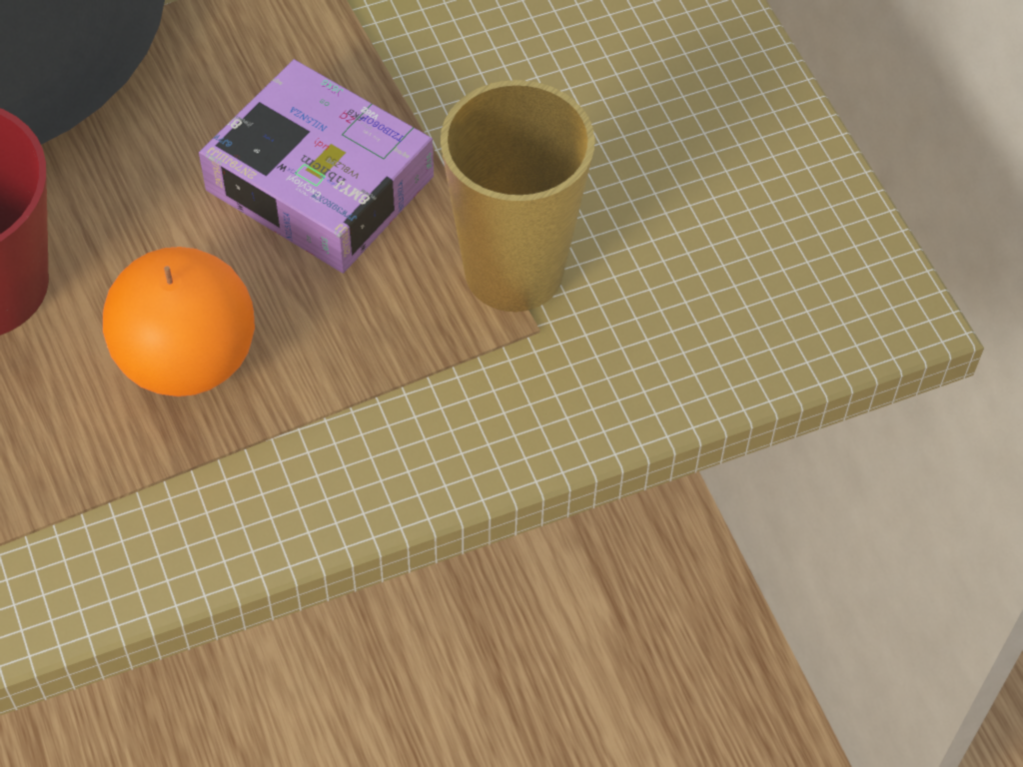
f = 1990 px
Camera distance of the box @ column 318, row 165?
approx. 36.4 inches

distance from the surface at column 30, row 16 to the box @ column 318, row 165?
approx. 7.6 inches

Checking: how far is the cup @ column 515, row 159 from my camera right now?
approx. 35.5 inches

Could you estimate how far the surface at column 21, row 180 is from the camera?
approx. 35.4 inches

